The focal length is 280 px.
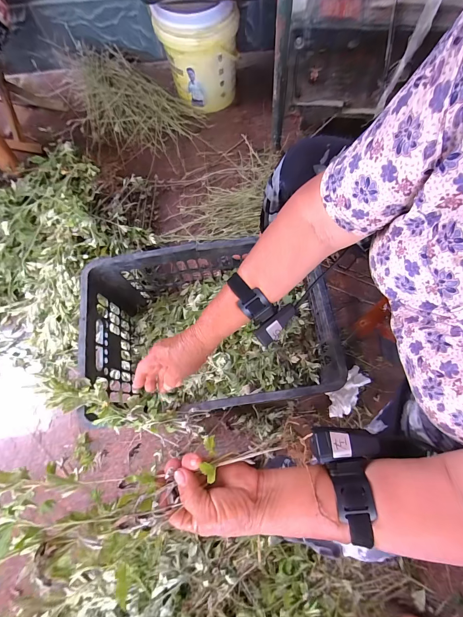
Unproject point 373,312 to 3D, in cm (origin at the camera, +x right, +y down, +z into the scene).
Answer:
(33.7, 1.2, 64.7)

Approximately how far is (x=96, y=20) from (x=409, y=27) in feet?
4.123

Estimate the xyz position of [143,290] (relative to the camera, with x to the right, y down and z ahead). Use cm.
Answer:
(-22.9, -4.6, 77.9)

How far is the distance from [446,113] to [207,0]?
41.46 inches

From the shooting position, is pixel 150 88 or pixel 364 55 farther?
pixel 150 88

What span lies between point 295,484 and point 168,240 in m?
0.809

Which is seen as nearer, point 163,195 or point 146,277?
point 146,277

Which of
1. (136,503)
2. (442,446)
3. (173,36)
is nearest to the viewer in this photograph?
(136,503)

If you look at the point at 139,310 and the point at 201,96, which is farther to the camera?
the point at 201,96

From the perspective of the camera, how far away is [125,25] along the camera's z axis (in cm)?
125.6

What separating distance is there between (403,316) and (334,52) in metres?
0.731

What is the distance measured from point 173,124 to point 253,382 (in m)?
1.035

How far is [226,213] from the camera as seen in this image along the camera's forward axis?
932mm

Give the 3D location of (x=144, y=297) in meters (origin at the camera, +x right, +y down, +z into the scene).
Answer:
(-0.235, -0.027, 0.815)

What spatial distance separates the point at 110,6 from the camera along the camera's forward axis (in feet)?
3.960

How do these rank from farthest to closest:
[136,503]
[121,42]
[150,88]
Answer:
[121,42]
[150,88]
[136,503]

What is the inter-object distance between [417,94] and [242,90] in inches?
47.98

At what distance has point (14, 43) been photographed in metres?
1.321

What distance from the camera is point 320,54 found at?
70.1cm

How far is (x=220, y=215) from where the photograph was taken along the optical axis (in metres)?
0.940

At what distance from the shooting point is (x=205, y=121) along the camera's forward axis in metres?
1.144

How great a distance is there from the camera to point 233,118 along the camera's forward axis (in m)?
1.161

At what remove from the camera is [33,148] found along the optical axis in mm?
1195
